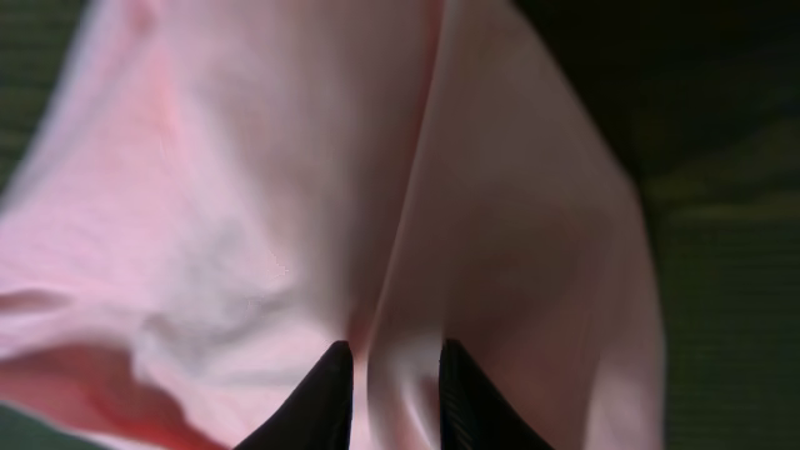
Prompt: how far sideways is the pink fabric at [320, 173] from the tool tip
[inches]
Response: It comes to 1.1 in to the left.

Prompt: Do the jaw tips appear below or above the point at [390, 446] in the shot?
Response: The jaw tips appear above the point at [390, 446] in the shot.

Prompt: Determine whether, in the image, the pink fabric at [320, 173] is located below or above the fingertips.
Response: In the image, the pink fabric at [320, 173] is above the fingertips.

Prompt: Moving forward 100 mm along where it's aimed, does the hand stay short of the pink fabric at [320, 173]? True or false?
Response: False

